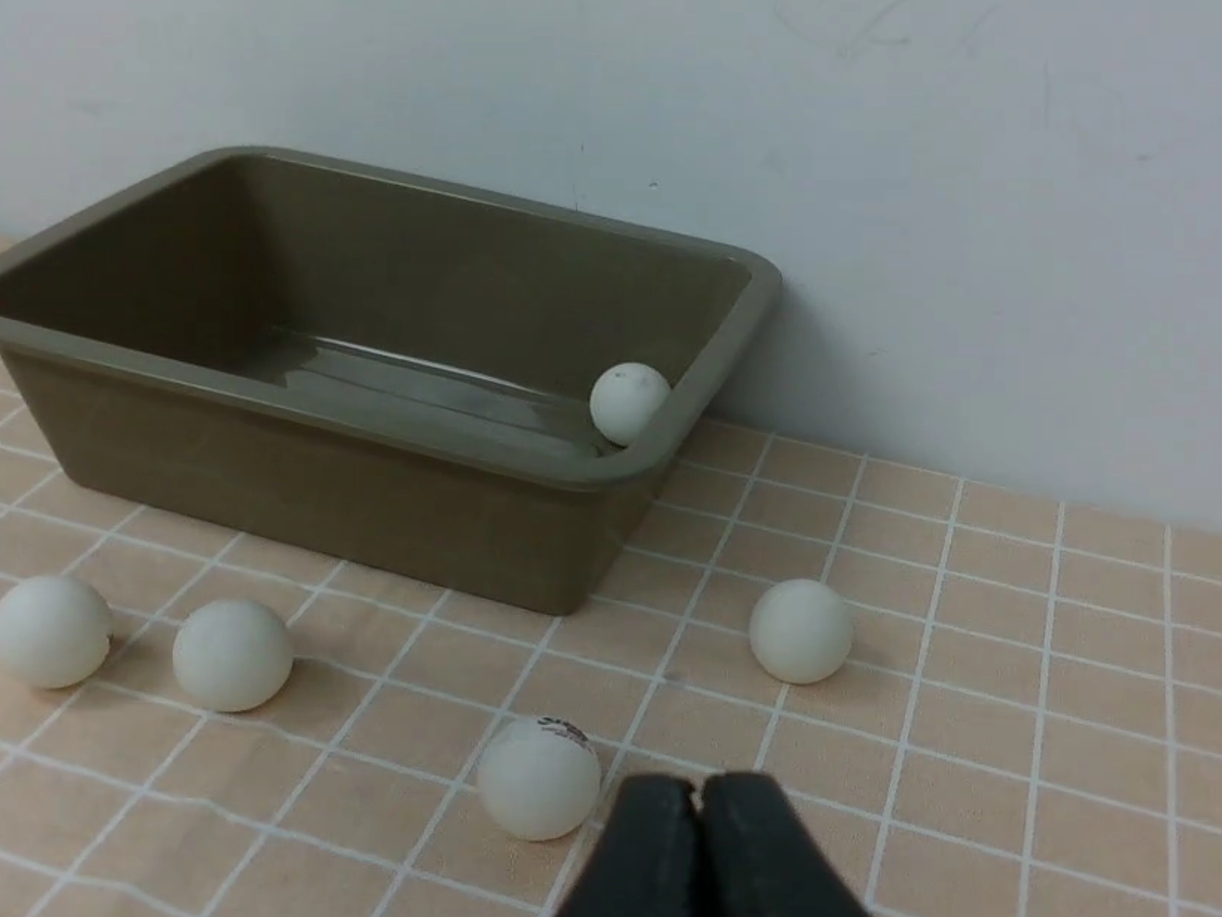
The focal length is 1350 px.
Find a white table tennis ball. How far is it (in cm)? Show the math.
Position in the image: (536, 762)
Opposite edges: (513, 721), (564, 834)
Apparent size = √((564 - 513)² + (834 - 721)²) = 124 px
Actual size ≈ 3.9 cm
Depth = focal length · actual size / apparent size = 1350 · 3.9 / 124 = 42.5 cm
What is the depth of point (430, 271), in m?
0.687
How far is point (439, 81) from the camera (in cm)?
65.4
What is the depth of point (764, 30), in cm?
58.8
